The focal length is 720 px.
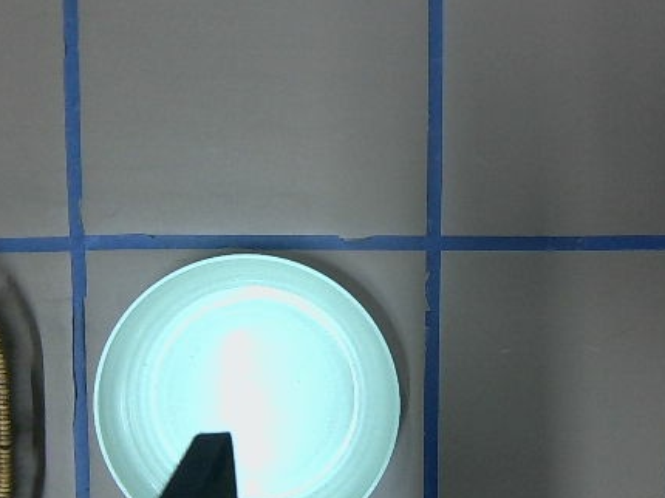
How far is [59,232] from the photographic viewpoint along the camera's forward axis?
0.502 meters

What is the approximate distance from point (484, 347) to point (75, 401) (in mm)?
281

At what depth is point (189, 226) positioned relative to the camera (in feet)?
1.626

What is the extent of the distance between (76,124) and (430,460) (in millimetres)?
327

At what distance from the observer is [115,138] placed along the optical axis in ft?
1.632

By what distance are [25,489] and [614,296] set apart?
1.391 ft

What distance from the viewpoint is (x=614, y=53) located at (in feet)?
1.546

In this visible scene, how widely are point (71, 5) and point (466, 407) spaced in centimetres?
37.4

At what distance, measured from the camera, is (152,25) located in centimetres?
49.3

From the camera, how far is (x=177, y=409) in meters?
0.492

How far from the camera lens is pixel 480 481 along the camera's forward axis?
1.597 feet

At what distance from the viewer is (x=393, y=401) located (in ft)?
1.550

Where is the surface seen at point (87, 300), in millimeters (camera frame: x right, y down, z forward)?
(-164, 35, 502)

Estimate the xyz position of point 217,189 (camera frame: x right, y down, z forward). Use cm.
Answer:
(-7.6, -3.9, 49.4)

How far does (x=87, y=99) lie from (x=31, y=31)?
0.185 feet

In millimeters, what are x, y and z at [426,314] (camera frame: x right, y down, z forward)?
(63, 45, 486)

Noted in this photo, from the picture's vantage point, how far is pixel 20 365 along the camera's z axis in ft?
1.663

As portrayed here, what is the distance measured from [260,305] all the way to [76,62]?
20.0cm
